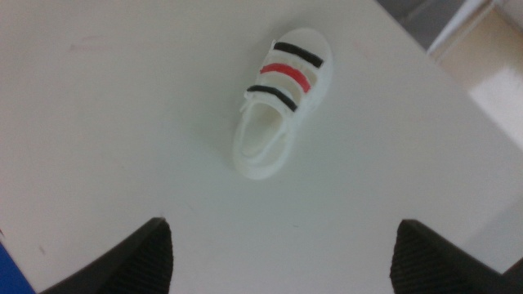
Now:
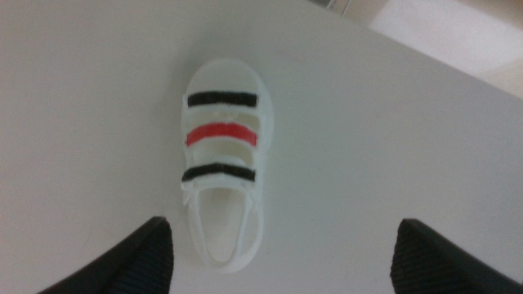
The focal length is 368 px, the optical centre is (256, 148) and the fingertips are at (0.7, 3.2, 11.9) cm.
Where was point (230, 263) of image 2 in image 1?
[251, 163]
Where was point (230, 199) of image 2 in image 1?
[271, 125]
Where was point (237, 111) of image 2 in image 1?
[304, 65]
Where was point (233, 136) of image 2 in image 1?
[293, 78]
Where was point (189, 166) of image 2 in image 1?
[256, 84]
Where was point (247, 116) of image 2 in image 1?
[310, 72]
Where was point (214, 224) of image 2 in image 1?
[253, 135]
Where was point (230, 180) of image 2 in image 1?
[279, 103]
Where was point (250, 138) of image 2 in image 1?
[305, 86]
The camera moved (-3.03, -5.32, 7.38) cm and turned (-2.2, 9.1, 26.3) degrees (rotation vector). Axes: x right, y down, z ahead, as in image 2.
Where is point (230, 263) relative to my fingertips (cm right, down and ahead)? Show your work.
Same point in image 1: (251, 163)
Lens distortion: small
Corrected for the turn = (251, 163) rotated by (2.2, -9.1, -26.3) degrees = (198, 163)
Parallax in y = 163 - 263 = -100 px
Pixels from centre = 163 - 148 = 15 px
Depth = (focal length * move down - pixels from centre * move ahead) / parallax = (368 * (-5.32) - 15 * 7.38) / (-100) = (-1957.76 - 110.7) / (-100) = -2068.46 / (-100) = 20.7 cm
Right of the camera = (x - centre x) * depth / focal length = (230 - 256) * 20.7 / 368 = -1.5 cm
Down from the camera = (y - centre y) * depth / focal length = (263 - 148) * 20.7 / 368 = 6.5 cm
Offset = (right, down, depth) - fingertips = (-1.5, 6.5, 20.7) - (0.7, 3.2, 11.9) = (-2.2, 3.3, 8.8) cm
Would closing now pinch that exact spot? no
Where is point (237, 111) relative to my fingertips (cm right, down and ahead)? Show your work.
Same point in image 1: (304, 65)
Lens distortion: small
Corrected for the turn = (304, 65) rotated by (2.2, -9.1, -26.3) degrees = (202, 51)
Parallax in y = 51 - 111 = -60 px
Pixels from centre = 51 - 148 = -97 px
Depth = (focal length * move down - pixels from centre * move ahead) / parallax = (368 * (-5.32) - (-97) * 7.38) / (-60) = (-1957.76 - (-715.86)) / (-60) = -1241.9 / (-60) = 20.7 cm
Right of the camera = (x - centre x) * depth / focal length = (237 - 256) * 20.7 / 368 = -1.1 cm
Down from the camera = (y - centre y) * depth / focal length = (111 - 148) * 20.7 / 368 = -2.1 cm
Offset = (right, down, depth) - fingertips = (-1.1, -2.1, 20.7) - (0.7, 3.2, 11.9) = (-1.8, -5.3, 8.8) cm
Would closing now pinch that exact spot? no
